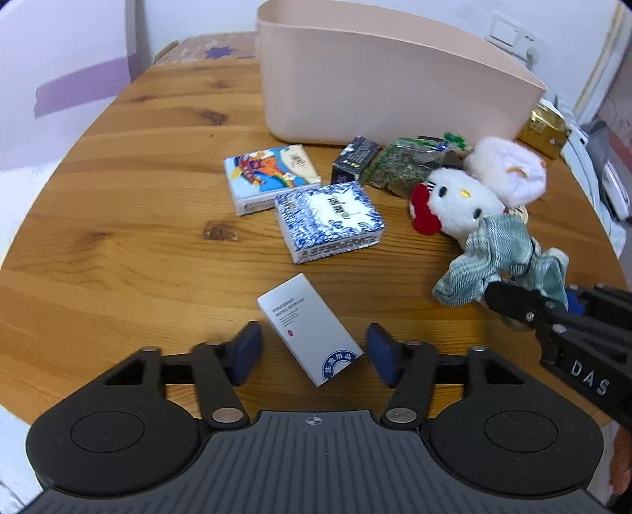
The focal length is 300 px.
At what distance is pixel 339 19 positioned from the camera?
0.952ft

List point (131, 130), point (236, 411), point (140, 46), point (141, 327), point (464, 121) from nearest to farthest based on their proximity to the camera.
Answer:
point (236, 411), point (141, 327), point (464, 121), point (131, 130), point (140, 46)

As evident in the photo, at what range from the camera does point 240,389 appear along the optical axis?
0.490ft

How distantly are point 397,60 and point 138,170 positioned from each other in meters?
0.244

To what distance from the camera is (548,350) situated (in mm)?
95

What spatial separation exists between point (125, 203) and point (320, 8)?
324 millimetres

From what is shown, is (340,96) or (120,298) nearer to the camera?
(120,298)

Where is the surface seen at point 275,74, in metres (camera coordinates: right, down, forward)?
(-0.030, -0.143, 0.197)

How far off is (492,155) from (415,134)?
74 millimetres

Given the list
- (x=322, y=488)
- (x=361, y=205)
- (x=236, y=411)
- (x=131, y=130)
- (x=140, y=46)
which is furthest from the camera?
(x=140, y=46)

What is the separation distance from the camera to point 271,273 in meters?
0.191

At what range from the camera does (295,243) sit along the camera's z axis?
18.0 cm

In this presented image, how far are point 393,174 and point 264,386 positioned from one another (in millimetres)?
168

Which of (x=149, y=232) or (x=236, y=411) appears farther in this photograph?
(x=149, y=232)

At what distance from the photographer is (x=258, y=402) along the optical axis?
0.146m

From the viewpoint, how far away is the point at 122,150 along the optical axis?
0.253m

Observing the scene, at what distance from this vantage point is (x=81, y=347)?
0.146m

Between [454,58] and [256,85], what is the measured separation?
0.258 meters

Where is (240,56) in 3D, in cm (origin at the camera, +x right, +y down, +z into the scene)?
(-12.4, -33.9, 40.2)

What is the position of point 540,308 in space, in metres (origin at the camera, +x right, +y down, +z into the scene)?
(0.113, 0.025, 0.114)

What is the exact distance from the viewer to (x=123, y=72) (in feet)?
1.469

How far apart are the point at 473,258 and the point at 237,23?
0.668 meters

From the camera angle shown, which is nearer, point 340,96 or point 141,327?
point 141,327
